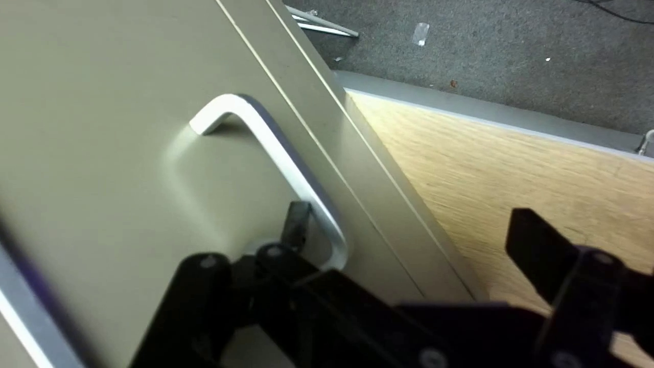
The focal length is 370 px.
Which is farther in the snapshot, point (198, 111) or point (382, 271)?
point (382, 271)

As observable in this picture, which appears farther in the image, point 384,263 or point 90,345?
point 384,263

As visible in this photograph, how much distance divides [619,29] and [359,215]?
1.181 metres

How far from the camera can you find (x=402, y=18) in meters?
1.213

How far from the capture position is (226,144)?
0.600ft

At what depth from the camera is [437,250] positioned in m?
0.324

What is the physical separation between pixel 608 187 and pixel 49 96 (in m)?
0.377

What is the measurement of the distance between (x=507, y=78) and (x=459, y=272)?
99.3cm

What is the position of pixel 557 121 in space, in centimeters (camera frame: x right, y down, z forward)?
(60.2, -16.3, 99.1)

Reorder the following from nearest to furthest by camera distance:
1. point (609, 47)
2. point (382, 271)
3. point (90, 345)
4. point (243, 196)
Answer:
point (90, 345), point (243, 196), point (382, 271), point (609, 47)

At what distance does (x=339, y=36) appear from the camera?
1294 millimetres

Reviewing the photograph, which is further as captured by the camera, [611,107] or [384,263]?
[611,107]

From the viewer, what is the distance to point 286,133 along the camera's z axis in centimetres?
23.4

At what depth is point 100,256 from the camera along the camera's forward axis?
11.0 centimetres

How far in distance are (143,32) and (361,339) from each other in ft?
0.583

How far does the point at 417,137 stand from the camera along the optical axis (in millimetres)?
362

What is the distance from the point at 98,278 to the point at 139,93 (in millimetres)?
84

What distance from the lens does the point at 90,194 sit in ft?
0.388

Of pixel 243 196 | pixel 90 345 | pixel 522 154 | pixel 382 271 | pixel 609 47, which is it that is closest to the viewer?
pixel 90 345

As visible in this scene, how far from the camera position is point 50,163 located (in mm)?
115

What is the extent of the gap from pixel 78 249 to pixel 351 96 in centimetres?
30.6

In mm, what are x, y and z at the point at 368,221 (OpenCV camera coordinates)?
(27, 26, 256)

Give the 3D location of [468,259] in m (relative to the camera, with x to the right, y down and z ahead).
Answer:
(0.136, 0.075, 0.368)
